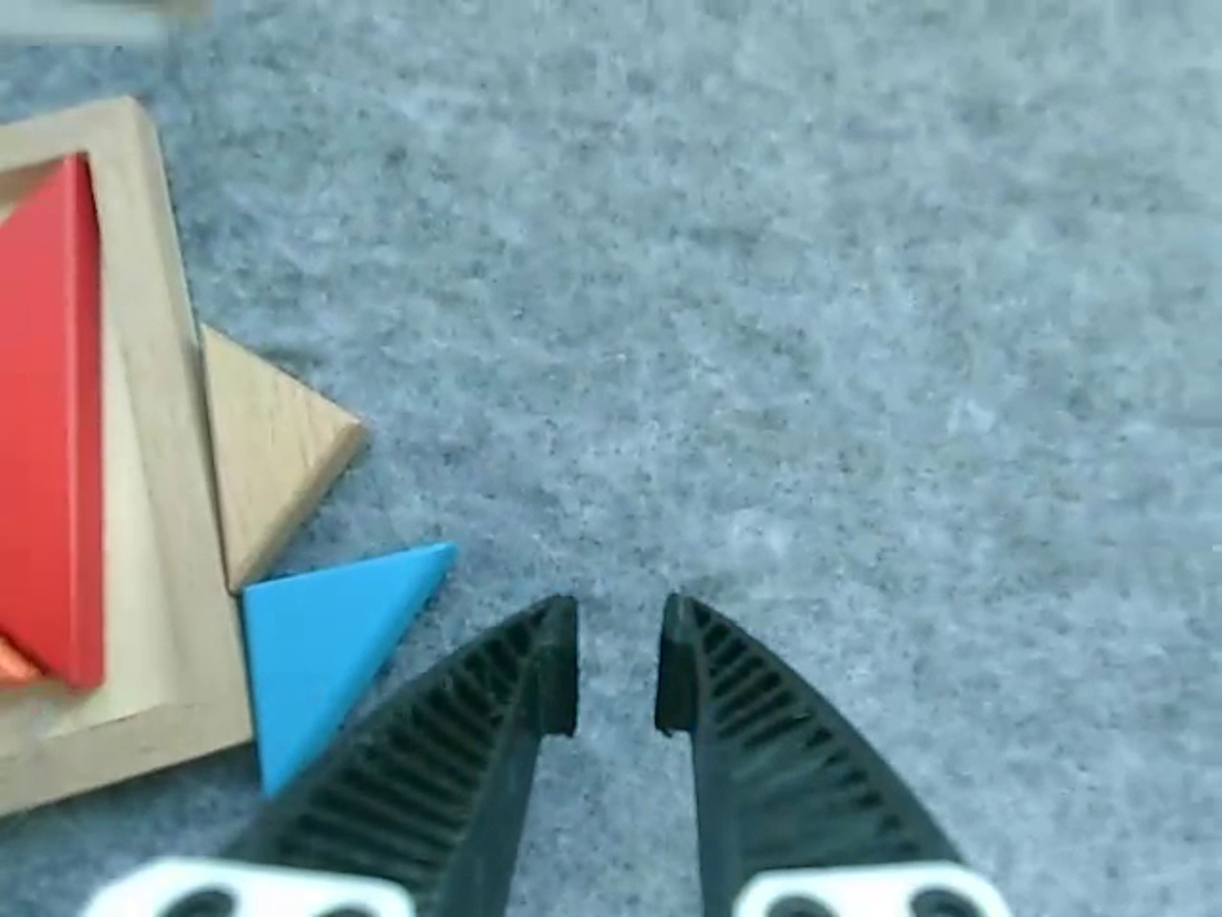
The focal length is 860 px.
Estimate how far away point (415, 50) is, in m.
0.173
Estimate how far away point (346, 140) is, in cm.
16.8
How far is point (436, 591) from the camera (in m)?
0.146
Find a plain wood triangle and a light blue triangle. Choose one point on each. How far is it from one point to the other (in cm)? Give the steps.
Plain wood triangle: pixel (270, 449), depth ≈ 14.3 cm
Light blue triangle: pixel (327, 640), depth ≈ 13.5 cm
Gap across the image ≈ 3.2 cm
Depth gap = 14.3 - 13.5 = 0.8 cm
Distance = √(gap across the image² + depth gap²) = √(3.2² + 0.8²) = 3.3 cm
